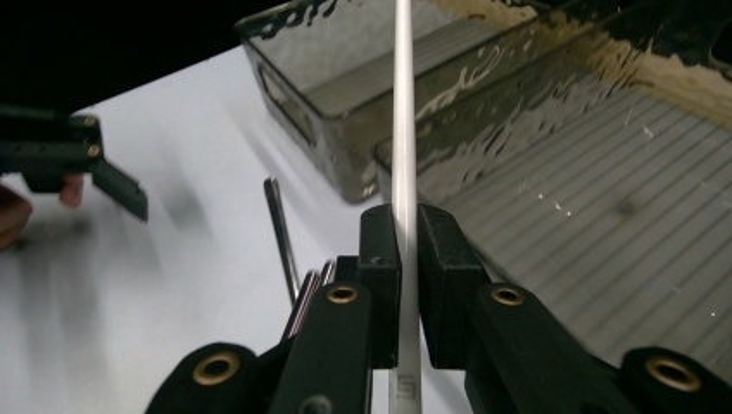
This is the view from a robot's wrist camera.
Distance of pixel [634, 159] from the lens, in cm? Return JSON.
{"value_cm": 25.0}
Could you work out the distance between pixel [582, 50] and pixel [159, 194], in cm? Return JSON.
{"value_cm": 31.4}
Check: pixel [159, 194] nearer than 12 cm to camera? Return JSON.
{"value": false}
